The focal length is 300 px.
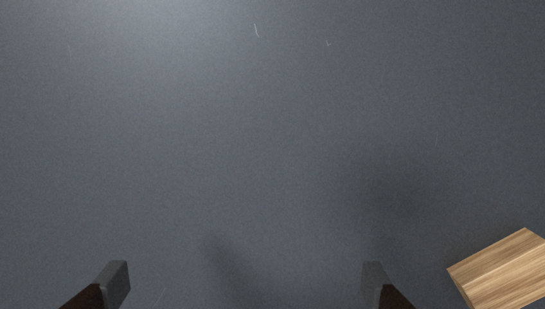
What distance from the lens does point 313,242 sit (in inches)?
7.69

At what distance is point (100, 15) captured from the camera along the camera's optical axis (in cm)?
15.9

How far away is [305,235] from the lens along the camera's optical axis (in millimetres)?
194

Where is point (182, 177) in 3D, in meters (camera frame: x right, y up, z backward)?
(-0.055, -0.014, -0.183)

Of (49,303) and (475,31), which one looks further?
(49,303)

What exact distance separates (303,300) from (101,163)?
158 mm

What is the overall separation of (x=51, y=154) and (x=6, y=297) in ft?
0.369

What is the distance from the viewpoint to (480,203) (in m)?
0.189

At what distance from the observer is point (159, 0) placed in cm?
15.7

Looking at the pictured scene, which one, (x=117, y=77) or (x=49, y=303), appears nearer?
(x=117, y=77)

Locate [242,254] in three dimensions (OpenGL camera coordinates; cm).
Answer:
(-2.0, -6.6, -19.7)

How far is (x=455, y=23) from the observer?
16.1 centimetres

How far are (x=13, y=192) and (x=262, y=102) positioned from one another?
16.4cm

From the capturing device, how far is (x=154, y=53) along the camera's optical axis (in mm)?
164

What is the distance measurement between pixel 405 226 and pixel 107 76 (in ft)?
0.659

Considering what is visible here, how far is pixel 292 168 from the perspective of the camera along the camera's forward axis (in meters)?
0.182
